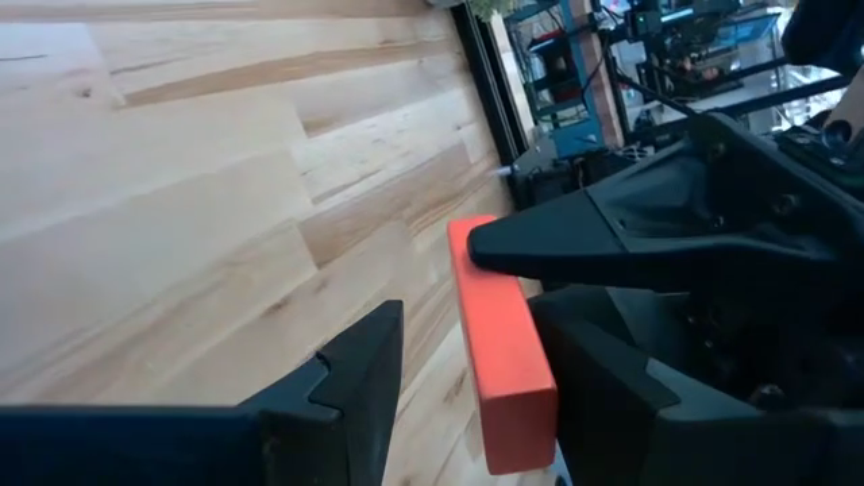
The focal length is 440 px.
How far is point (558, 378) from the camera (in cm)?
9.0
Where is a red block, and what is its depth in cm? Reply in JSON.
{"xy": [517, 390], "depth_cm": 8.4}
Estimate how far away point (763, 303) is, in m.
0.115
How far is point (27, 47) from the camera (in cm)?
20.1
